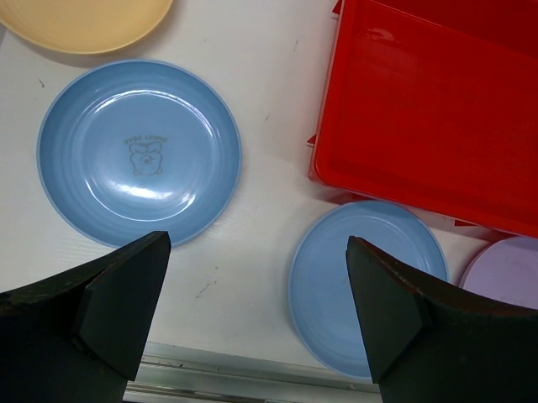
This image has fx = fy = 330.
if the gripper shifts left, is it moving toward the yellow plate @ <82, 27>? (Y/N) Y
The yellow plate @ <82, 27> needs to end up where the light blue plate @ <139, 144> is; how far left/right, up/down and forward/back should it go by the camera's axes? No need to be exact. right 6 centimeters, down 13 centimeters and forward 0 centimeters
